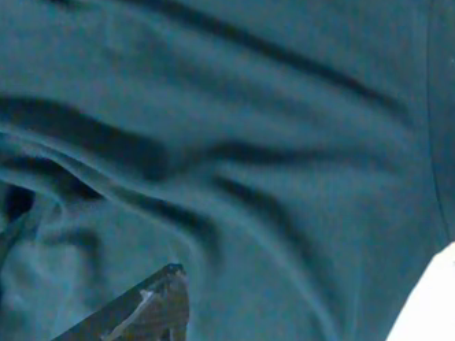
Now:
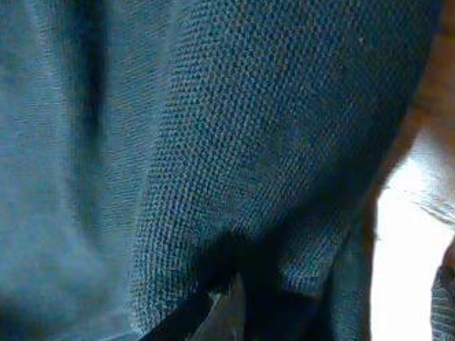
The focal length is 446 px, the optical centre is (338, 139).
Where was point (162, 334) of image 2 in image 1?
on the gripper
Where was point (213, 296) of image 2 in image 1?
on the gripper
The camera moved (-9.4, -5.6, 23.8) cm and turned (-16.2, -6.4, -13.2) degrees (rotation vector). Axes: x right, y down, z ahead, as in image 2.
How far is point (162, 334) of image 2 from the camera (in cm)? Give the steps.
In image 1: it moves with the camera, so can't triangulate
Depth ≈ 6.8 cm
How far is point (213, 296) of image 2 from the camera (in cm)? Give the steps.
In image 1: it moves with the camera, so can't triangulate
Depth ≈ 8.2 cm
